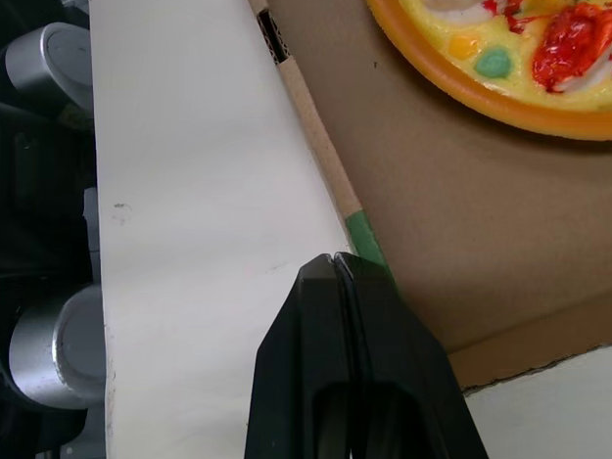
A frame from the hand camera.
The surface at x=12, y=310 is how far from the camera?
approx. 9.6 inches
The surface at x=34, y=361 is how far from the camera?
approx. 9.2 inches
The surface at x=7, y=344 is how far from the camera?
approx. 9.4 inches
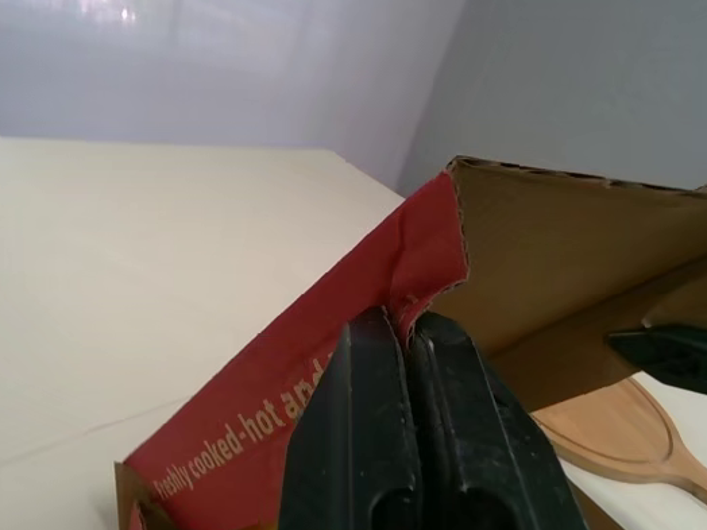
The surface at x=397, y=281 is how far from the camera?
approx. 3.6 inches
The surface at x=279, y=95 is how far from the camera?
approx. 31.7 inches
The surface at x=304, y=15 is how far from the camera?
approx. 30.4 inches
